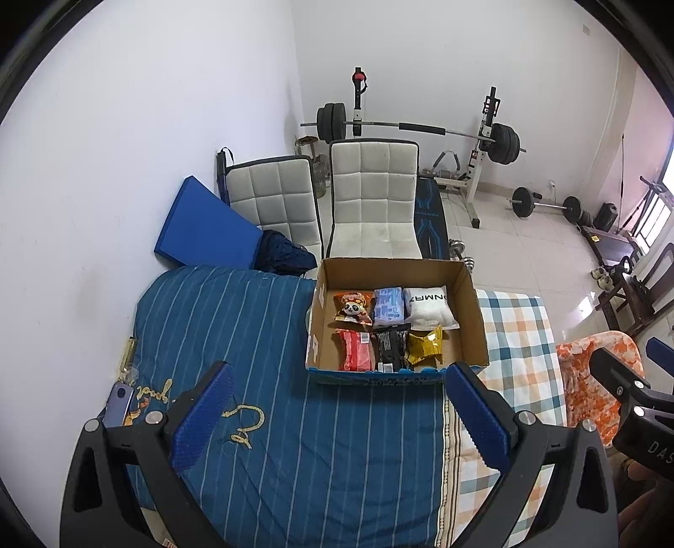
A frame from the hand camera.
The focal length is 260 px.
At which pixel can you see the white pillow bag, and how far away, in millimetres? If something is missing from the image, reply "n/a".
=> (429, 304), 533 mm
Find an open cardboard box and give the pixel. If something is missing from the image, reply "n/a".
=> (472, 312)
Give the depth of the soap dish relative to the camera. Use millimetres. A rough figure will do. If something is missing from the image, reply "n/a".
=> n/a
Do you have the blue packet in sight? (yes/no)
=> Yes.
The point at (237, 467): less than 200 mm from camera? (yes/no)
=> No.
